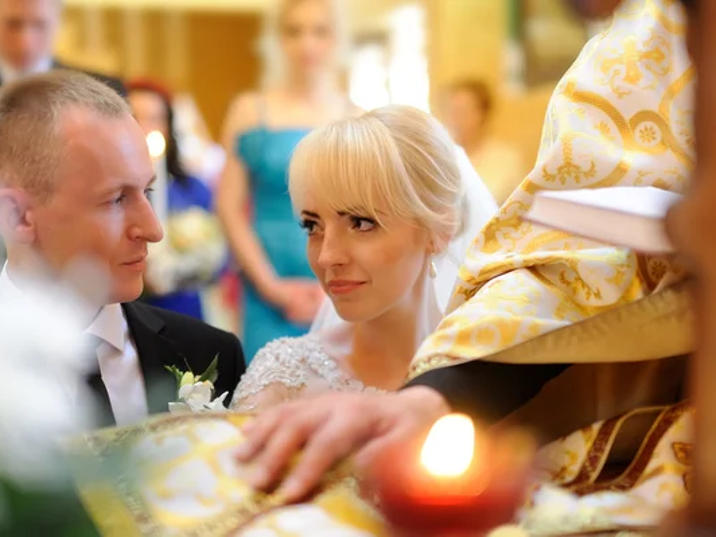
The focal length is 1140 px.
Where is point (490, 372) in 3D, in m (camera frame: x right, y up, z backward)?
(0.13, -0.10, -1.12)

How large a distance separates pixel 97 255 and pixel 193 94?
1355cm

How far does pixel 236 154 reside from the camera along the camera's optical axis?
4.18 m

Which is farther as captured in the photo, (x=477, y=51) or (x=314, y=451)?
(x=477, y=51)

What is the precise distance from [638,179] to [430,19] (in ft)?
30.7

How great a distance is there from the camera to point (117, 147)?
1860mm

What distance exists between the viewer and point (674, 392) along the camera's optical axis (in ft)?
4.02

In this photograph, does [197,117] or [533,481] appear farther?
[197,117]

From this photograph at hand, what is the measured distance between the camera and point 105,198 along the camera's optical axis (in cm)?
184

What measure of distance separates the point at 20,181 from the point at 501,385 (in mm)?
1079

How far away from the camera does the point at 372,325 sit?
2340mm

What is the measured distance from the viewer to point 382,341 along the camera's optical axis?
7.65 ft

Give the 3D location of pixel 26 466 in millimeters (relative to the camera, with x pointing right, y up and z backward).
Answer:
(-192, -114, -660)

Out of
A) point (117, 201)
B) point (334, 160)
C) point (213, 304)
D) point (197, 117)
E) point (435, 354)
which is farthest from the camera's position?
point (197, 117)

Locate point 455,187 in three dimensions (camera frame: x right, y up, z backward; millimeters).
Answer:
(199, 165, -2340)

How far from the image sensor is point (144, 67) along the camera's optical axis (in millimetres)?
14659

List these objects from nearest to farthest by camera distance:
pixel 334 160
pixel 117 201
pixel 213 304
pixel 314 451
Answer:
pixel 314 451, pixel 117 201, pixel 334 160, pixel 213 304

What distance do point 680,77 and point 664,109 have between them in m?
0.05

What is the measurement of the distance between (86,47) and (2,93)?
12.9 metres

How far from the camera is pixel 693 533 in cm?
59

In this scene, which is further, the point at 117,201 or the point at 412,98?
the point at 412,98

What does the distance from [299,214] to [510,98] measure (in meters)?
6.93

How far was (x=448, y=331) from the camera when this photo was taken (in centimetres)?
114
